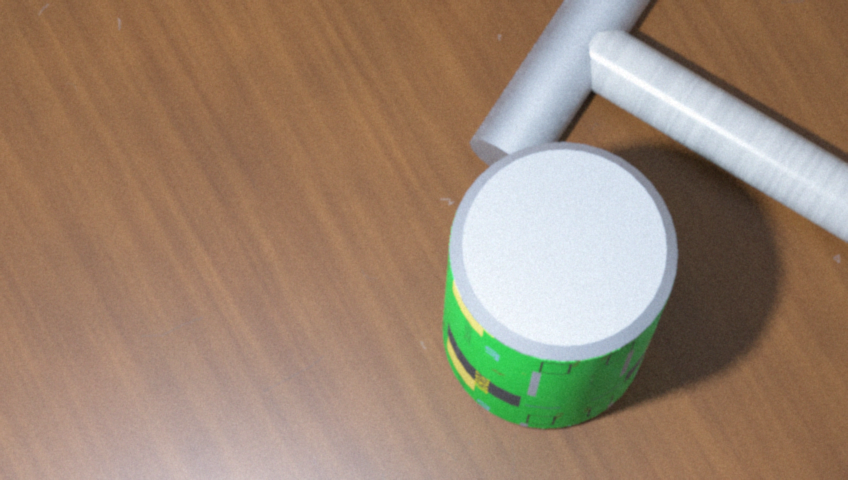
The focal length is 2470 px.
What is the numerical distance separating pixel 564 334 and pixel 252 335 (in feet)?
0.51

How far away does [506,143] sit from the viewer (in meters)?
0.89

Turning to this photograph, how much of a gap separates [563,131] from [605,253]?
0.12 m

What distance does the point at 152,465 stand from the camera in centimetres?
88.5

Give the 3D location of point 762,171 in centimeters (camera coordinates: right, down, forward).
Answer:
(12.3, -2.5, 89.8)

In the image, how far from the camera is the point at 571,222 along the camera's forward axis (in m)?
0.80

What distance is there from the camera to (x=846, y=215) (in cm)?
89.2

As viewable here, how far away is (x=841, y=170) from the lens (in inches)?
35.27

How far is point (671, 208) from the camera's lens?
3.005ft

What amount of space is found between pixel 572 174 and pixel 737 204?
13.3cm

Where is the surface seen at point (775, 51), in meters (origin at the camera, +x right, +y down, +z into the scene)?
(0.133, -0.071, 0.934)

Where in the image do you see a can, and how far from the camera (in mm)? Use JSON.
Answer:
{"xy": [555, 283], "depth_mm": 793}

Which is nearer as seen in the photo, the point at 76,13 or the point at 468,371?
the point at 468,371

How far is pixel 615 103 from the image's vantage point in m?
0.92

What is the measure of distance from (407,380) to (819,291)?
0.15m

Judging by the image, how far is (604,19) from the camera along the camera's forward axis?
35.81 inches

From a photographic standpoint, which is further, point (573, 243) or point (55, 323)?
point (55, 323)

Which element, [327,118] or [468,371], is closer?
[468,371]
